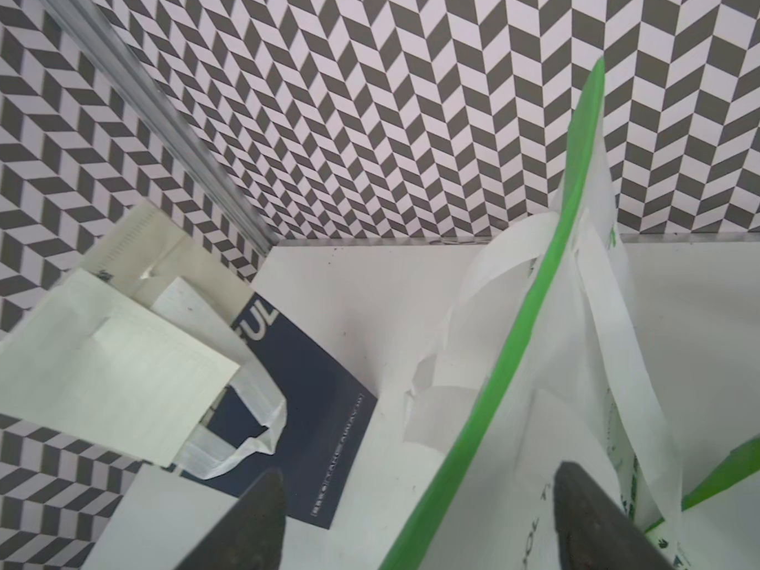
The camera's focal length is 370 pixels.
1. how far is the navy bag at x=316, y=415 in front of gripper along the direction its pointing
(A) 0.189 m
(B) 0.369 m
(A) 0.189 m
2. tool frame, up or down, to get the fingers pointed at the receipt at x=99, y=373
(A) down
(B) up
(A) down
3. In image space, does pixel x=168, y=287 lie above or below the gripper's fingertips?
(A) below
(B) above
(B) above
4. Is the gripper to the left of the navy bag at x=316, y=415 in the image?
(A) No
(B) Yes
(A) No
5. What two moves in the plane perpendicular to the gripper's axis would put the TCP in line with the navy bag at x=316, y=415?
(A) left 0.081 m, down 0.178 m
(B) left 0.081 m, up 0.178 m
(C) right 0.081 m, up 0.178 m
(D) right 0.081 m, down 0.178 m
(A) left 0.081 m, down 0.178 m
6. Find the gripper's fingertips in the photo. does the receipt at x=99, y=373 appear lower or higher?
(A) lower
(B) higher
(B) higher
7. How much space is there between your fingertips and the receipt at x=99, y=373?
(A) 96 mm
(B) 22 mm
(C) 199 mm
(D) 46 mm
(C) 199 mm
